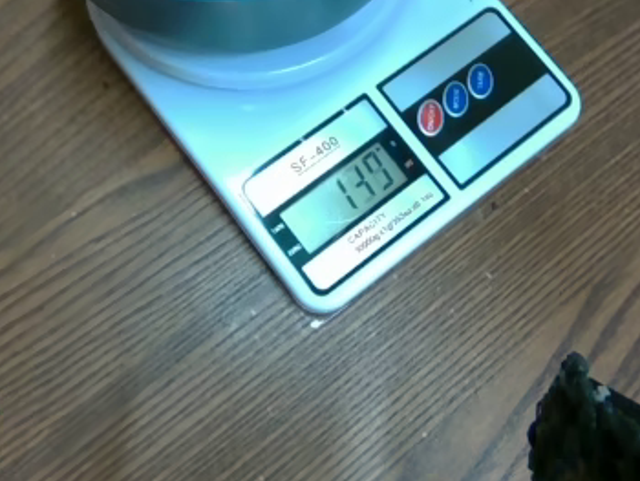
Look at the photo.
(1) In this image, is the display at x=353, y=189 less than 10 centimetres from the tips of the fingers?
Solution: No.
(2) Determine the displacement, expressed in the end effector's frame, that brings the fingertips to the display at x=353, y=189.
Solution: Right: 3.4 centimetres, down: 3.3 centimetres, forward: 14.4 centimetres.
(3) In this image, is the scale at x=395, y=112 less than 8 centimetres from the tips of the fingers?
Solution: No.
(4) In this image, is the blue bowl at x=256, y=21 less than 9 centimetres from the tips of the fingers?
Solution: No.
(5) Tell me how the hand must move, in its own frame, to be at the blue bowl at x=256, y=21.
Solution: Left: 0.3 centimetres, up: 3.7 centimetres, forward: 12.2 centimetres.
